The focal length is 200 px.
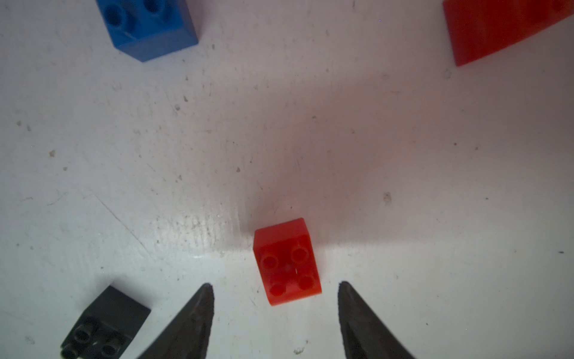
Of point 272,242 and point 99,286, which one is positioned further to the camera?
point 99,286

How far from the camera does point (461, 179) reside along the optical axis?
0.414 ft

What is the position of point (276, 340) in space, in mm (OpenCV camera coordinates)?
(-1, 111, 149)

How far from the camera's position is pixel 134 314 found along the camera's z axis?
5.11 inches

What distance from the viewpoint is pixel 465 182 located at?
127 millimetres

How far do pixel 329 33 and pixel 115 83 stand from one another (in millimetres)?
114

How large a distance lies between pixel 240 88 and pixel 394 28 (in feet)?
0.283

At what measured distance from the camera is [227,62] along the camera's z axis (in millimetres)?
105

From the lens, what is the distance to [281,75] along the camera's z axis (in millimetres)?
108

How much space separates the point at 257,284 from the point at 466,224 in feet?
0.475

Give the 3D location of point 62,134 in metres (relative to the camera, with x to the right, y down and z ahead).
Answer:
(-0.117, -0.023, 0.109)

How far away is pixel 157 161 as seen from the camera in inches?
4.50

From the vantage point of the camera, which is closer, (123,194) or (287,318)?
(123,194)

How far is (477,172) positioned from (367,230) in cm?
7.6

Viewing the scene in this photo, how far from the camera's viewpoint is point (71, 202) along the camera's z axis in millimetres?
117

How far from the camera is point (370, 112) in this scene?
0.114m

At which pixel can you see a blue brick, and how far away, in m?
(149, 27), 0.087 m

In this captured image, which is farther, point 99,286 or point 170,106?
point 99,286

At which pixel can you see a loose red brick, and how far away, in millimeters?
(285, 261), 109 millimeters

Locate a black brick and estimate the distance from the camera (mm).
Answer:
[105, 323], 118 mm
